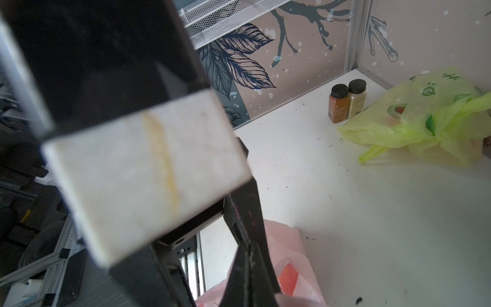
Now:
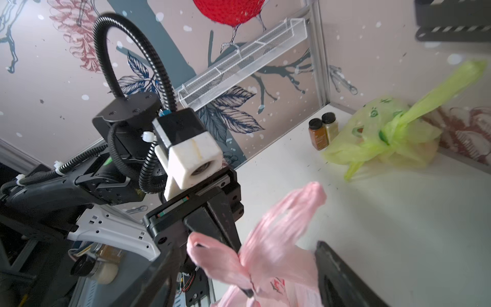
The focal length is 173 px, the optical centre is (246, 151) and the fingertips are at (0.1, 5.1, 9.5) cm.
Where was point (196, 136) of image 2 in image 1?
[170, 105]
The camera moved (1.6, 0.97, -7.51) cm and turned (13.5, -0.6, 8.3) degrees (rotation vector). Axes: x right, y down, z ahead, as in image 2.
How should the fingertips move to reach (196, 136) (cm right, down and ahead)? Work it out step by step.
Match in image 1: (170, 105)
Lens distortion: small
Corrected for the turn = (170, 105) rotated by (-13.5, 0.6, -8.3) degrees = (171, 158)
Parallax in x = 171 - 196 = -25 px
Pixels from centre = 171 - 246 = -75 px
Depth = (focal length · move right - pixels from centre · move ahead) / parallax = (173 · 1.6 - (-75) · (-7.51)) / (-25) = (276.8 - 563.25) / (-25) = -286.45 / (-25) = 11.5 cm
Right of the camera = (x - centre x) · depth / focal length = (196 - 246) · 11.5 / 173 = -3.3 cm
Down from the camera = (y - centre y) · depth / focal length = (136 - 151) · 11.5 / 173 = -1.0 cm
Offset = (right, down, depth) - fingertips = (-3.3, -1.0, 11.5) - (0.1, 5.1, 9.5) = (-3.4, -6.1, 2.0) cm
Is that point where the fingertips would close? no
